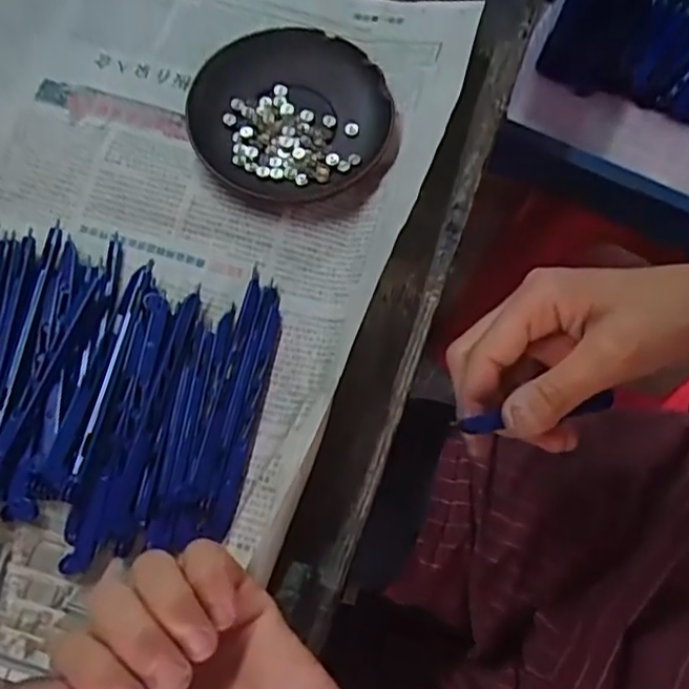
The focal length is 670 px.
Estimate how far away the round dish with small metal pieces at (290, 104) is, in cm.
39.3
